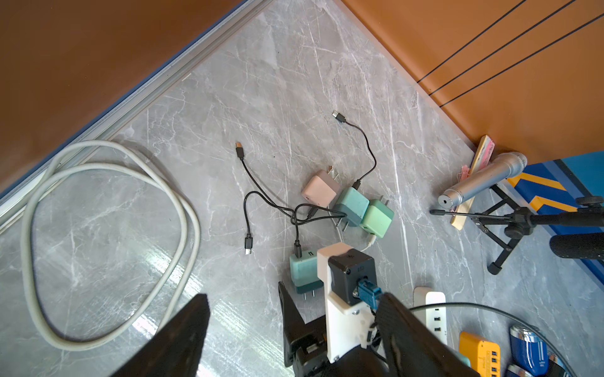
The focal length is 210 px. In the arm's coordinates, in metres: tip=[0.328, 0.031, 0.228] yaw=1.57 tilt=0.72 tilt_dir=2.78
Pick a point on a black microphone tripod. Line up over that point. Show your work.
Black microphone tripod: pixel (521, 221)
Where the gripper would land: (249, 254)
Error right in the picture: about 0.408 m
Error up in the picture: about 0.041 m
Picture right, in the arm's axes = (cos(yaw), sin(yaw)) = (cos(1.57), sin(1.57)) = (0.001, 1.000)
Picture up, in the arm's axes = (-sin(yaw), cos(yaw)) = (-1.000, 0.001)
Move = error right * picture right + error up * picture up = 0.408 * (0.001, 1.000) + 0.041 * (-1.000, 0.001) = (-0.041, 0.408) m
New position = tip + move = (0.328, 0.031) + (-0.041, 0.408) = (0.287, 0.439) m
Length of the move = sqrt((-0.041)^2 + 0.408^2) = 0.410 m
Lined up before moving (within 0.02 m)? 0.410 >= 0.02, so no
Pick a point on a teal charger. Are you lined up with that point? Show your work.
Teal charger: pixel (353, 203)
Where the gripper would land: (249, 254)
Error right in the picture: about 0.150 m
Error up in the picture: about 0.068 m
Picture right, in the arm's axes = (cos(yaw), sin(yaw)) = (cos(1.57), sin(1.57)) = (0.001, 1.000)
Picture up, in the arm's axes = (-sin(yaw), cos(yaw)) = (-1.000, 0.001)
Move = error right * picture right + error up * picture up = 0.150 * (0.001, 1.000) + 0.068 * (-1.000, 0.001) = (-0.068, 0.150) m
New position = tip + move = (0.328, 0.031) + (-0.068, 0.150) = (0.260, 0.181) m
Length of the move = sqrt((-0.068)^2 + 0.150^2) = 0.165 m
Lined up (within 0.02 m)? 0.165 >= 0.02, so no
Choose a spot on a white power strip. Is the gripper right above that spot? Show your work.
White power strip: pixel (433, 317)
Where the gripper would land: (249, 254)
Error right in the picture: about 0.283 m
Error up in the picture: about -0.096 m
Picture right, in the arm's axes = (cos(yaw), sin(yaw)) = (cos(1.57), sin(1.57)) = (0.001, 1.000)
Picture up, in the arm's axes = (-sin(yaw), cos(yaw)) = (-1.000, 0.001)
Move = error right * picture right + error up * picture up = 0.283 * (0.001, 1.000) + (-0.096) * (-1.000, 0.001) = (0.096, 0.283) m
New position = tip + move = (0.328, 0.031) + (0.096, 0.283) = (0.424, 0.314) m
Length of the move = sqrt(0.096^2 + 0.283^2) = 0.299 m
Lined up (within 0.02 m)? 0.299 >= 0.02, so no
